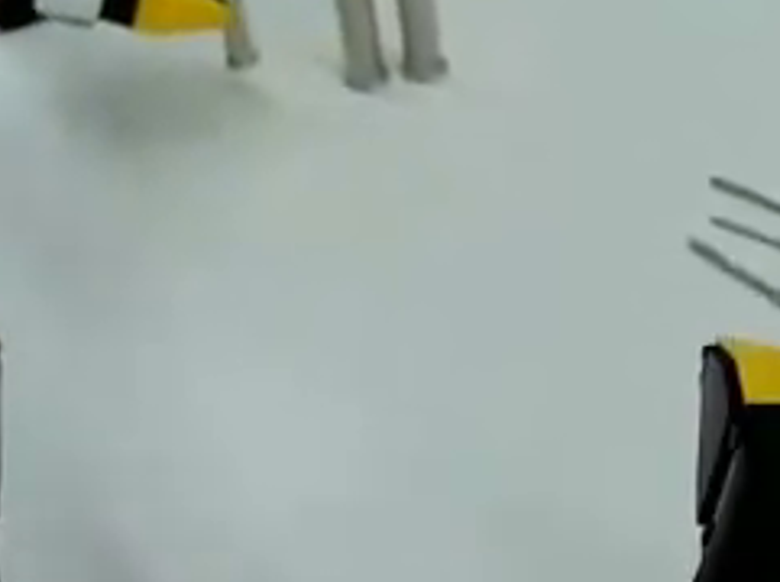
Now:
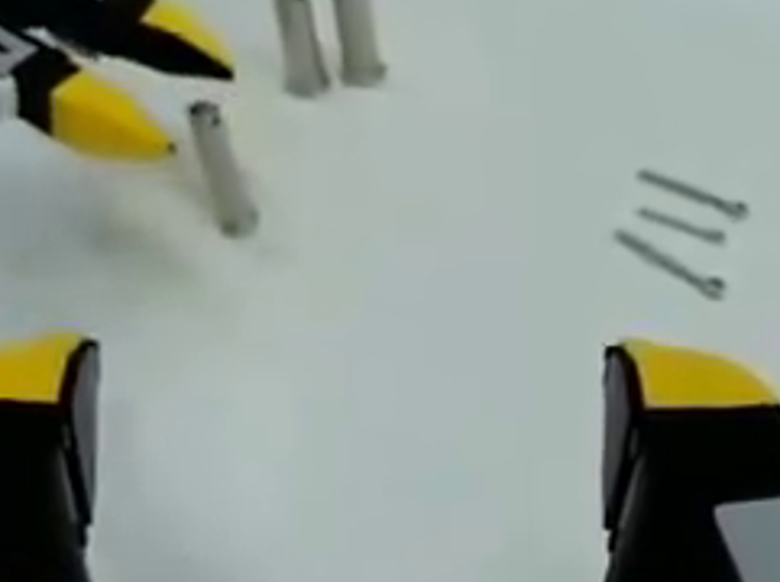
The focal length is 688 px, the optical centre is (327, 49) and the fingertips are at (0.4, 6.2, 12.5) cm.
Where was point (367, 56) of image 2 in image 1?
[428, 50]
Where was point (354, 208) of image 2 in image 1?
[419, 205]
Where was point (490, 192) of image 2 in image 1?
[559, 193]
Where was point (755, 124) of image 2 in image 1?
out of view
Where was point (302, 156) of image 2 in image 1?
[363, 149]
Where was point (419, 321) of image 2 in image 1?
[490, 324]
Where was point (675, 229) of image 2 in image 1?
[748, 238]
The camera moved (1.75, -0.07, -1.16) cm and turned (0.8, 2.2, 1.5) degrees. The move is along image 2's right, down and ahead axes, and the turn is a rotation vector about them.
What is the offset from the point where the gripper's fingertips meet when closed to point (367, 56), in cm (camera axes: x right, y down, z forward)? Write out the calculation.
Same point in image 1: (428, 50)
Lens distortion: small
With the camera's turn undone = (428, 50) rotated by (-0.8, -2.2, -1.5) degrees = (401, 57)
Disparity in x = 401 - 367 = 34 px
Pixels from centre = 401 - 327 = 74 px
Depth = (focal length * move right - pixels from centre * move ahead) / disparity = (688 * 1.75 - 74 * (-1.16)) / 34 = (1204 - (-85.84)) / 34 = 1289.84 / 34 = 37.9 cm
Right of the camera = (x - centre x) * depth / focal length = (367 - 327) * 37.9 / 688 = 2.2 cm
Down from the camera = (y - centre y) * depth / focal length = (56 - 49) * 37.9 / 688 = 0.4 cm
Offset = (right, down, depth) - fingertips = (2.2, 0.4, 37.9) - (0.4, 6.2, 12.5) = (1.8, -5.8, 25.4) cm
Would the fingertips close on that exact spot? no
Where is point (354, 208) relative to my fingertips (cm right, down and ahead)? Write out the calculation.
Same point in image 1: (419, 205)
Lens distortion: small
With the camera's turn undone = (419, 205) rotated by (-0.8, -2.2, -1.5) degrees = (397, 212)
Disparity in x = 397 - 354 = 43 px
Pixels from centre = 397 - 327 = 70 px
Depth = (focal length * move right - pixels from centre * move ahead) / disparity = (688 * 1.75 - 70 * (-1.16)) / 43 = (1204 - (-81.2)) / 43 = 1285.2 / 43 = 29.9 cm
Right of the camera: about 1.2 cm
Down from the camera: about 7.1 cm
Offset = (right, down, depth) - fingertips = (1.2, 7.1, 29.9) - (0.4, 6.2, 12.5) = (0.8, 0.9, 17.4) cm
Would the fingertips close on that exact spot? no
